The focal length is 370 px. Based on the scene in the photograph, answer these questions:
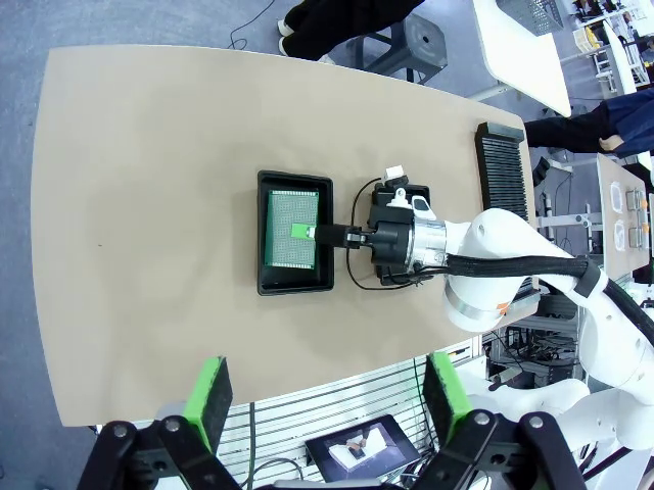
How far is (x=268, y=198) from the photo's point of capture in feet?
1.872

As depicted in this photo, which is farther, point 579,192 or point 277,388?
point 579,192

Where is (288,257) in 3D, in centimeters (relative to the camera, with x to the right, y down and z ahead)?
(-6.1, 1.3, 57.4)

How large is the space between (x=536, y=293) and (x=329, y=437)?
26.35 inches

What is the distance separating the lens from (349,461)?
734 millimetres

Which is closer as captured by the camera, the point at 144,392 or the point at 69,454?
the point at 144,392

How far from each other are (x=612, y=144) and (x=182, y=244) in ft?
6.755

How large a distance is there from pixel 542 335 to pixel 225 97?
2.306 metres

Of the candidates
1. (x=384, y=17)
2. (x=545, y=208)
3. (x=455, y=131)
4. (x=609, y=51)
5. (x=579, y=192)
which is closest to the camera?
(x=455, y=131)

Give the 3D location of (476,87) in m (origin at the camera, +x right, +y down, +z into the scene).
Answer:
(1.034, -1.127, 2.237)

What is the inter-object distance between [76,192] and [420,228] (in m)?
0.510

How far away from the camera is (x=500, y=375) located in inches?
83.04

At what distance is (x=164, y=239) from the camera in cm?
50.9

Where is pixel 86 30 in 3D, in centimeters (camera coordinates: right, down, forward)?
(-100.1, -91.2, 108.8)

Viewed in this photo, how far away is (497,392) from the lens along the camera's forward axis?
84.3cm

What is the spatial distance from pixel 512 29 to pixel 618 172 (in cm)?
118.4

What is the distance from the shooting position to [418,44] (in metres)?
1.405

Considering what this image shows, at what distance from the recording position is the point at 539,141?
2.170 meters

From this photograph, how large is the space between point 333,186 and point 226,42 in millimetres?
1210

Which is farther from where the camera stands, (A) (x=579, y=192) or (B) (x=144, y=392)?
(A) (x=579, y=192)

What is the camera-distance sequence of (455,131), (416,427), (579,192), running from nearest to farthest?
1. (455,131)
2. (416,427)
3. (579,192)

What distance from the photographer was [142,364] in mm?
487

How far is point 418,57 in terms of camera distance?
1.403 m
